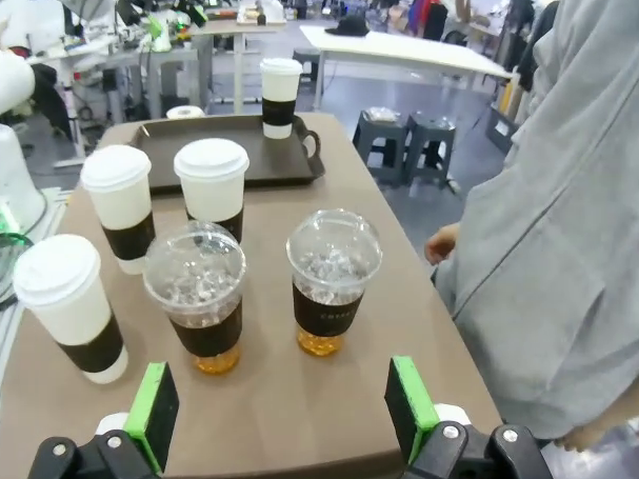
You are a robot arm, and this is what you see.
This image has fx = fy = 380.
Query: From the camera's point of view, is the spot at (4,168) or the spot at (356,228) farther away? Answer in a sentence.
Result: Comparing the spot at (356,228) with the spot at (4,168), the object at greater depth is the spot at (4,168).
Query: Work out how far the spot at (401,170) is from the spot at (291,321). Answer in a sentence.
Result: The vector from the spot at (401,170) to the spot at (291,321) has a length of 81.0in.
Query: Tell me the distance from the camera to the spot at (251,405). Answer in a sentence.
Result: The estimated depth of the spot at (251,405) from the camera is 14.6in.
